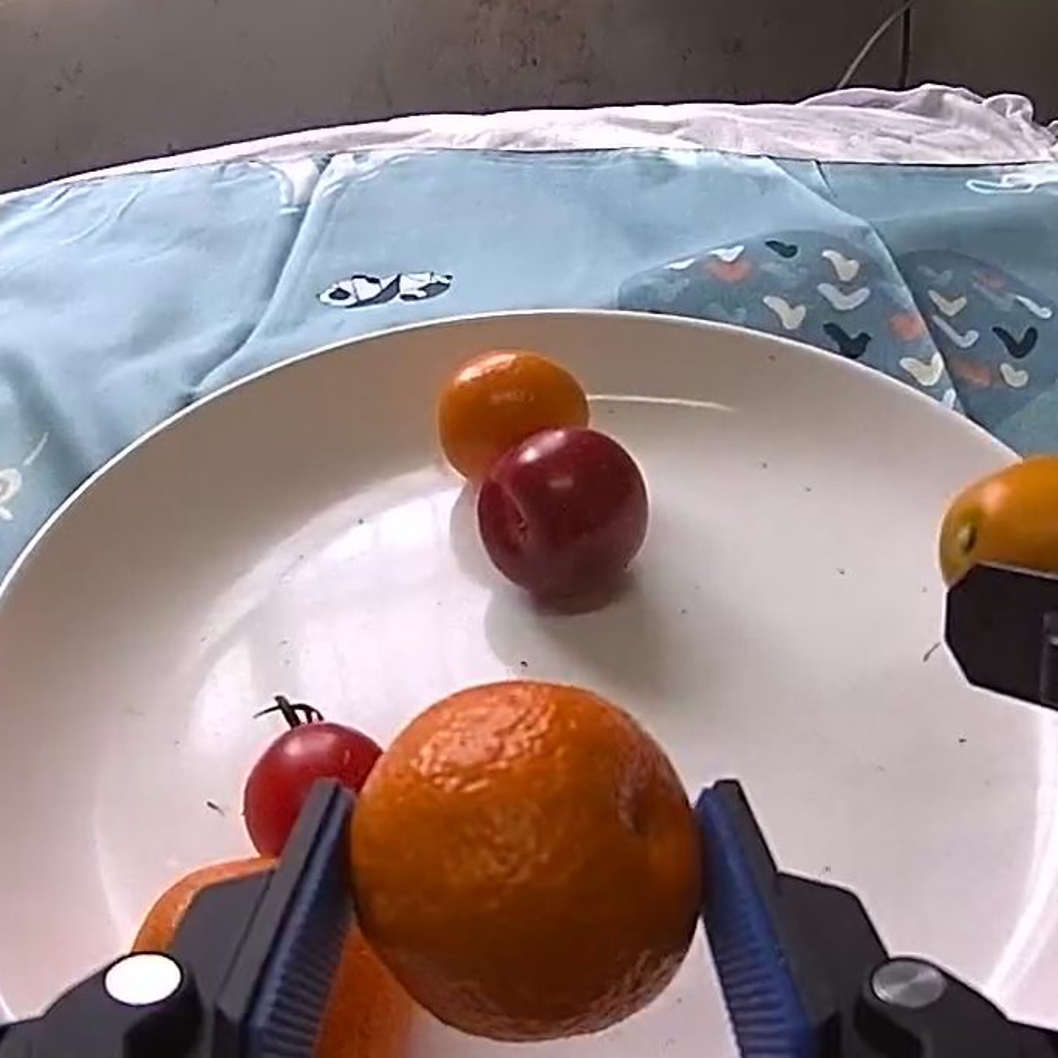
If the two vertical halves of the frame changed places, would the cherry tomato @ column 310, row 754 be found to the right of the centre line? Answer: yes
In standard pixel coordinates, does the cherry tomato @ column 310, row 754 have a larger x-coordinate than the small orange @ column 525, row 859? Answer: no
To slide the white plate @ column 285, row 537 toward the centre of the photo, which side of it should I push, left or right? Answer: left
